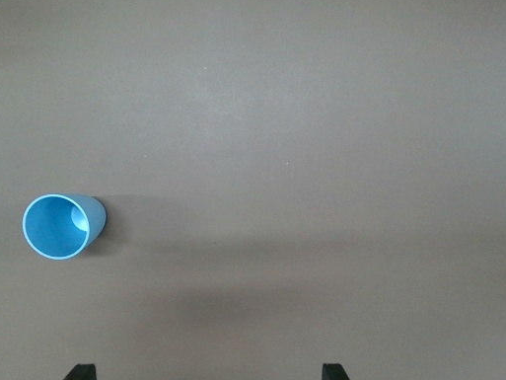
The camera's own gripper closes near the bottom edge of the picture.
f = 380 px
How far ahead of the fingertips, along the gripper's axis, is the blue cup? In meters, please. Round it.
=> Approx. 0.36 m.
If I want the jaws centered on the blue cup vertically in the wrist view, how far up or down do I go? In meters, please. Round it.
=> Up by 0.04 m.
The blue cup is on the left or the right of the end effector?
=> Left.
